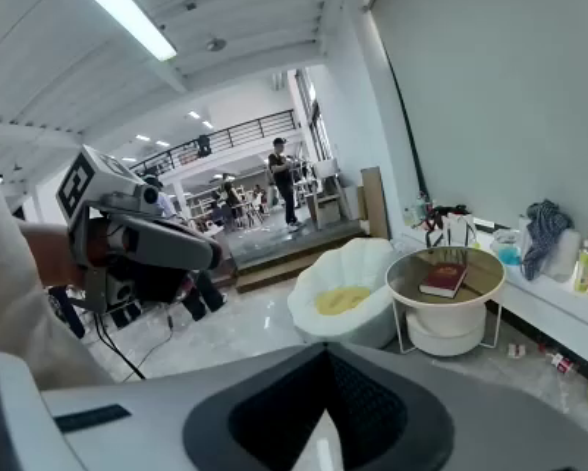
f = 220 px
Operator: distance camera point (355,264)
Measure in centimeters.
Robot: Point (355,264) sits about 166.2 cm away.
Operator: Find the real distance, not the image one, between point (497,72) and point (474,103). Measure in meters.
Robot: 0.259 m
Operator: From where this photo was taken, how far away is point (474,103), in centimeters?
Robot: Point (474,103) sits about 94.7 cm away.
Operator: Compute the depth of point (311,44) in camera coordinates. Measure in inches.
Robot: About 100.3 in from the camera.
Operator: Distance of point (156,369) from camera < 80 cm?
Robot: no
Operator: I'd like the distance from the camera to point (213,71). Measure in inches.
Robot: I'd estimate 101.6 in.
